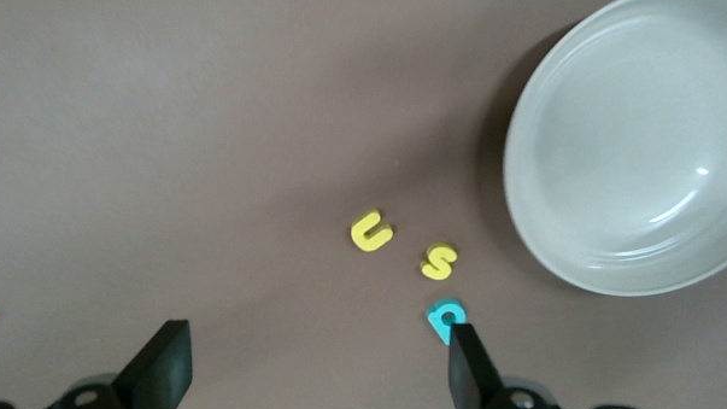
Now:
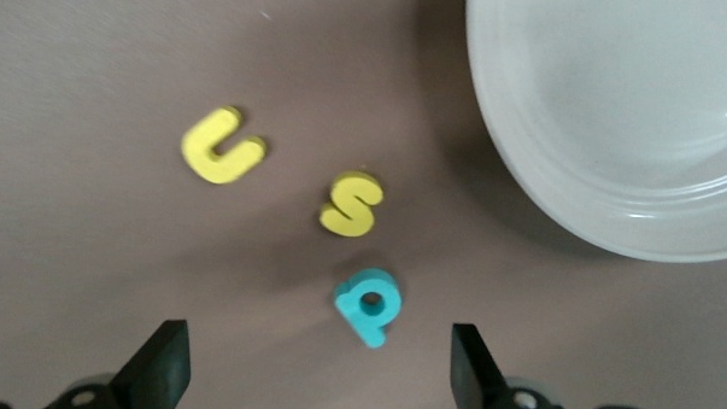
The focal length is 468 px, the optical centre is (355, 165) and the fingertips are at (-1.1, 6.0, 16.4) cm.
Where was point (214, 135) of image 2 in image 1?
[366, 226]
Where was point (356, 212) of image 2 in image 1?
[441, 266]
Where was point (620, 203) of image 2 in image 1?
[591, 260]
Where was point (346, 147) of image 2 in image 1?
[436, 229]
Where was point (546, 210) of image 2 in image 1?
[545, 264]
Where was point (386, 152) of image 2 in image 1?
[459, 232]
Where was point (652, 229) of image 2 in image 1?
[611, 276]
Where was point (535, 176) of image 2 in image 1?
[540, 247]
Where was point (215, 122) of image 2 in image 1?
[367, 218]
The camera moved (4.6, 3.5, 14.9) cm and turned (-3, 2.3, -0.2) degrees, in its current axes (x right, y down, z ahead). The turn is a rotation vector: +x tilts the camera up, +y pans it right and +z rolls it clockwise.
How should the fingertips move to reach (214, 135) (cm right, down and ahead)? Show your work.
In image 1: (366, 226)
Lens distortion: small
Corrected for the turn = (366, 226) rotated by (3, -2.3, 0.2) degrees = (347, 201)
Disparity in x = 347 − 214 = 133 px
Pixels from centre = 347 − 355 = -8 px
Depth = (focal length × move right − pixels from centre × move ahead) ÷ disparity = (468 × 4.6 − (-8) × 14.9) ÷ 133 = (2152.8 − (-119.2)) ÷ 133 = 2272 ÷ 133 = 17.1 cm
Right of the camera = (x − centre x) × depth ÷ focal length = (214 − 355) × 17.1 ÷ 468 = -5.2 cm
Down from the camera = (y − centre y) × depth ÷ focal length = (135 − 165) × 17.1 ÷ 468 = -1.1 cm
Offset = (right, down, depth) − fingertips = (-5.2, -1.1, 17.1) − (-1.1, 6.0, 16.4) = (-4.1, -7.1, 0.7) cm
Between the fingers? no
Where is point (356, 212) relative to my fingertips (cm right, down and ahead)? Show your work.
In image 1: (441, 266)
Lens distortion: small
Corrected for the turn = (441, 266) rotated by (3, -2.3, 0.2) degrees = (421, 240)
Disparity in x = 421 − 356 = 65 px
Pixels from centre = 421 − 355 = 66 px
Depth = (focal length × move right − pixels from centre × move ahead) ÷ disparity = (468 × 4.6 − 66 × 14.9) ÷ 65 = (2152.8 − 983.4) ÷ 65 = 1169.4 ÷ 65 = 18.0 cm
Right of the camera = (x − centre x) × depth ÷ focal length = (356 − 355) × 18.0 ÷ 468 = 0.0 cm
Down from the camera = (y − centre y) × depth ÷ focal length = (212 − 165) × 18.0 ÷ 468 = 1.8 cm
Offset = (right, down, depth) − fingertips = (0.0, 1.8, 18.0) − (-1.1, 6.0, 16.4) = (1.1, -4.2, 1.6) cm
Between the fingers? no
